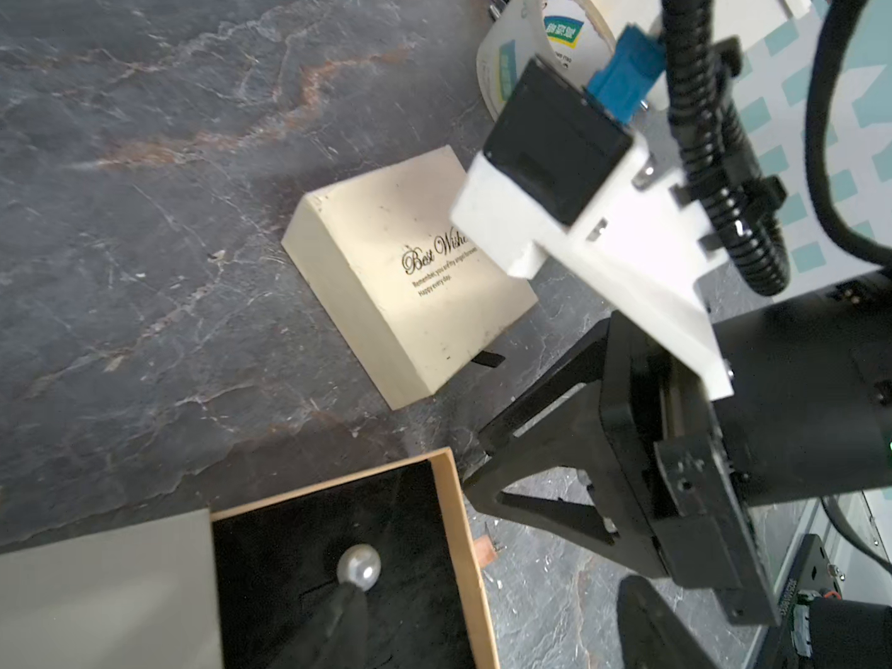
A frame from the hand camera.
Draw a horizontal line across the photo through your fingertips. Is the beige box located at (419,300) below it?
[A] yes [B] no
[B]

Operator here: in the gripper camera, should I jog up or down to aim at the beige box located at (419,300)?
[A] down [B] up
[B]

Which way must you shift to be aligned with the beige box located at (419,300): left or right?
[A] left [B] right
[A]

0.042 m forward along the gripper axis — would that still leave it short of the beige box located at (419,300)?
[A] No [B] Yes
[B]

